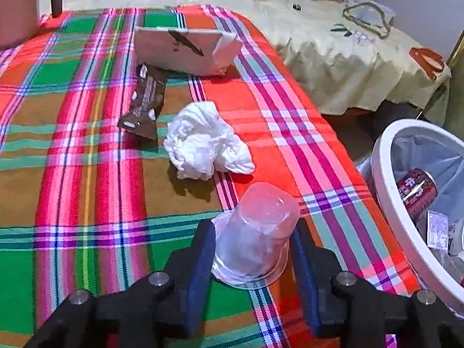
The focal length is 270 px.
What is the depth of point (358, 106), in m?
0.744
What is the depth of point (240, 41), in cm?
21.4
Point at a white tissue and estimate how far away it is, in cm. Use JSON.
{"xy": [201, 144], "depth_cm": 13.8}
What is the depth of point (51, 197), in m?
0.121
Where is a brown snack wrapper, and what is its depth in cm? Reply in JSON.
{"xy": [147, 98], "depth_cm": 18.3}
